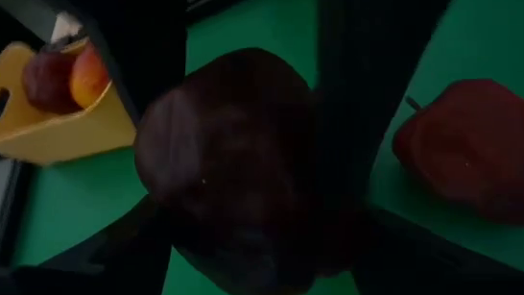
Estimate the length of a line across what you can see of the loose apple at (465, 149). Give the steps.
Actual size ≈ 6.4 cm
Endpoints: (465, 80), (465, 205)
Size in pixels = 205 - 80 = 125 px
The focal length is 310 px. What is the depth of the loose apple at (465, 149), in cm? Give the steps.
Depth = focal length · actual size / size in pixels = 310 · 6.4 / 125 = 15.9 cm
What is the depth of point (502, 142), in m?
0.144
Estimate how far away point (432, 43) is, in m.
0.232
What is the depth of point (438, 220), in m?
0.186
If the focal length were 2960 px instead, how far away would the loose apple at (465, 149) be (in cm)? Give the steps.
Depth = focal length · actual size / size in pixels = 2960 · 6.4 / 125 = 151.6 cm
